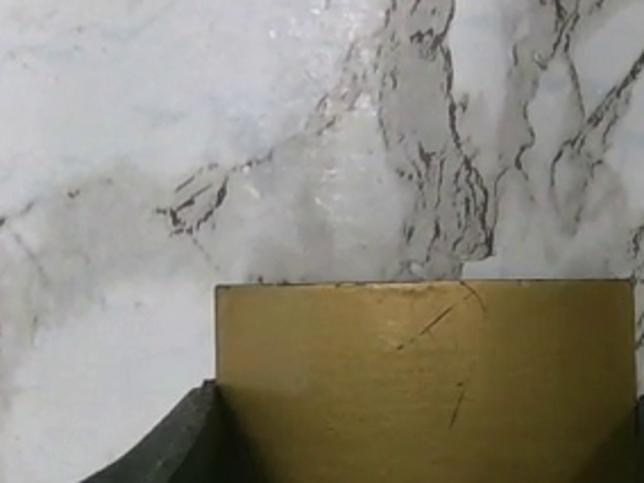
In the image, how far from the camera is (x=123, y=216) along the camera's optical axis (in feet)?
0.535

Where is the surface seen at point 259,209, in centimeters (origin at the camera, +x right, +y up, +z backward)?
(-1.0, 0.5, -15.9)

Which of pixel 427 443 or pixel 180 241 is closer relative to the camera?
pixel 427 443

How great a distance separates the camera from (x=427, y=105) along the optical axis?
0.155 m

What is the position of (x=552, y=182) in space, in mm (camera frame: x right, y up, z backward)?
(40, 10, -150)

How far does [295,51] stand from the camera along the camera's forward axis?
16.0 cm

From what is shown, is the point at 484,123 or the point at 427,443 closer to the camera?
the point at 427,443

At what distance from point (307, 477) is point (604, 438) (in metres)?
0.050

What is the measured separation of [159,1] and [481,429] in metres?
0.094

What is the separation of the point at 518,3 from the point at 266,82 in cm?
4.6

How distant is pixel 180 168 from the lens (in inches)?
6.38

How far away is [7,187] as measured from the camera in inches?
6.58

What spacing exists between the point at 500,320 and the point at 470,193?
3.2 cm

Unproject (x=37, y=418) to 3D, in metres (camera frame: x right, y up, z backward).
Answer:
(-0.048, -0.031, -0.163)

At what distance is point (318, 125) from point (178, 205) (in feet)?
0.092

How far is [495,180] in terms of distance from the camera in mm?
152

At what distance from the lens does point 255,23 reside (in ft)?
0.531

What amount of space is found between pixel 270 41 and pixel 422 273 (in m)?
0.048

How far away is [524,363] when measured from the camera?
12.7cm

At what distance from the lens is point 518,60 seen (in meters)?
0.153

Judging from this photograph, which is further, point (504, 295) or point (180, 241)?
point (180, 241)
